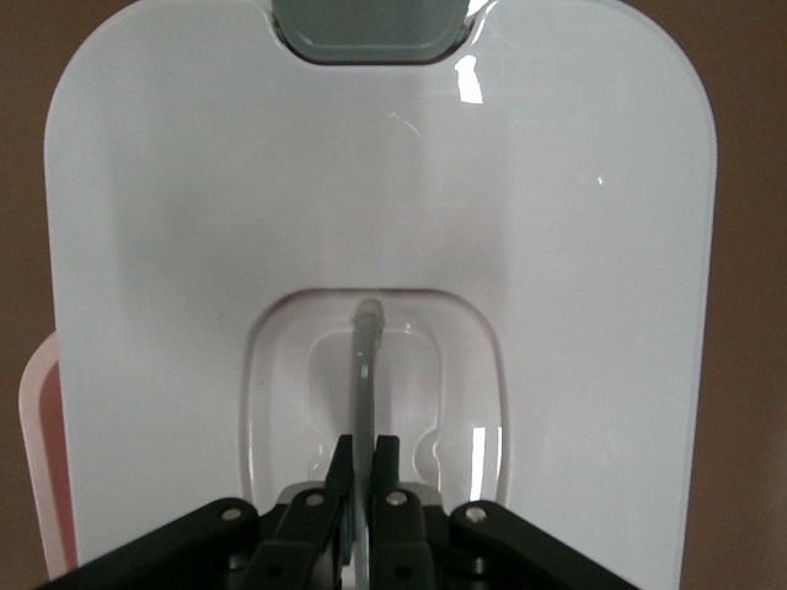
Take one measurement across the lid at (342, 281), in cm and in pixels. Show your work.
True size ≈ 23.1 cm
Opposite edges: (52, 268), (705, 298)
Size in pixels = √((705 − 52)² + (298 − 268)²) = 654 px
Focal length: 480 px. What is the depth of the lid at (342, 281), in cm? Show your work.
Distance = focal length × true size ÷ size in pixels = 480 × 23.1 ÷ 654 = 17.0 cm
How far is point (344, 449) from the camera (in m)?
0.150
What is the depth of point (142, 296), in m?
0.169
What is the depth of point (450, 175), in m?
0.161
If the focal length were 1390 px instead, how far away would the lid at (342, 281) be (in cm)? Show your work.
Distance = focal length × true size ÷ size in pixels = 1390 × 23.1 ÷ 654 = 49.1 cm
